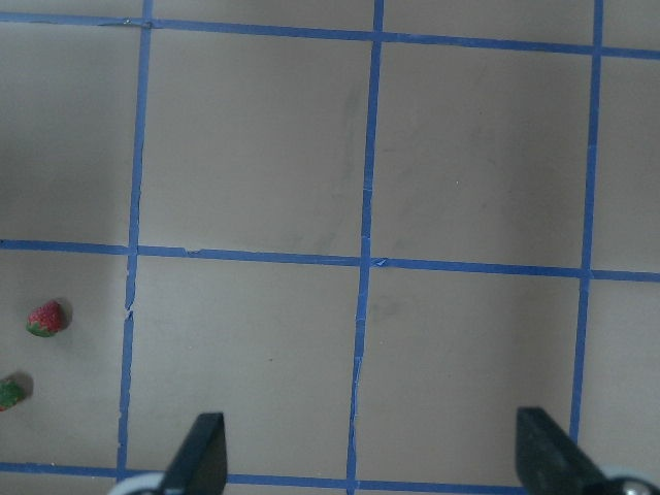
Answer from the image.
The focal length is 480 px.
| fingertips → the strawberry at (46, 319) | 43.2 centimetres |
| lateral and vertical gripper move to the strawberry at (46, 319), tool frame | left by 29.9 centimetres; down by 4.5 centimetres |
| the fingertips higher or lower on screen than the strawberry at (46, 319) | lower |
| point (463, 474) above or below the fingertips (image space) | below |
